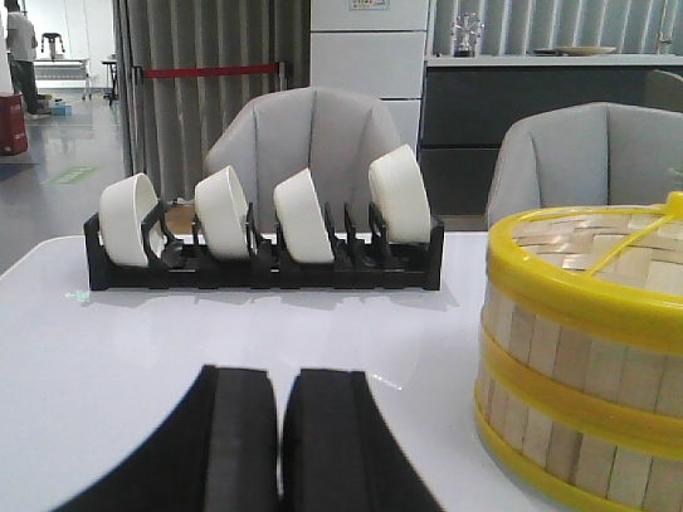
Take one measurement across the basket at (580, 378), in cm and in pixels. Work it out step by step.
Physical span ≈ 20.0 cm
Edges: (579, 208), (579, 510)
Span in pixels = 510 - 208 = 302 px
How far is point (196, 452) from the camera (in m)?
0.09
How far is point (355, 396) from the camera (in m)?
0.10
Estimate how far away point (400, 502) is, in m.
0.08
